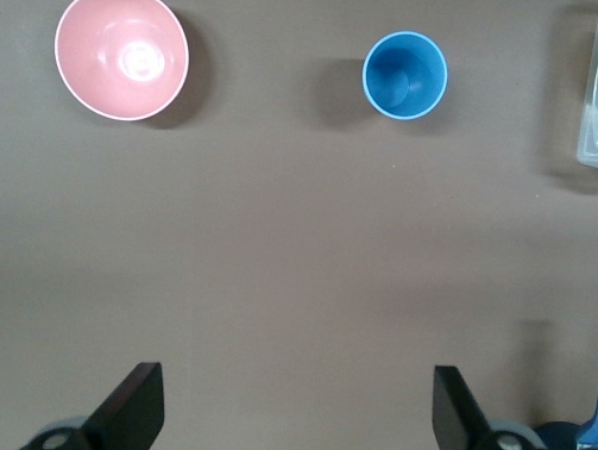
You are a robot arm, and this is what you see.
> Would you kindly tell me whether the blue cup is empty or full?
It looks empty.
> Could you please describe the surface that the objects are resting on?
The objects are on a plain, smooth, greyish-beige surface.
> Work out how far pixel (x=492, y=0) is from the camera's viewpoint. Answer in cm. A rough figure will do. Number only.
52
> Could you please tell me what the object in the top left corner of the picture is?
It is a round pink bowl.
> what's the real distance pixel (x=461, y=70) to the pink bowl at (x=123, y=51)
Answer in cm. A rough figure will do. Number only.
40
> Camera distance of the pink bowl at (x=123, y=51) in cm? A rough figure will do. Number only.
53
